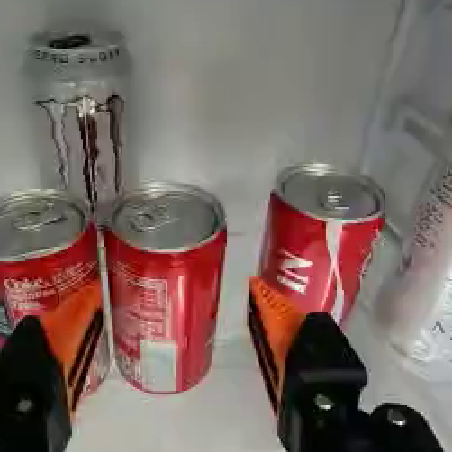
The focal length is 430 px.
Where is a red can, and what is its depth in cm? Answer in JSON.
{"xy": [325, 211], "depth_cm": 20.1}
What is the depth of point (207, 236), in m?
0.186
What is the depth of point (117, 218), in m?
0.193
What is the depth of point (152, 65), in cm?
29.7
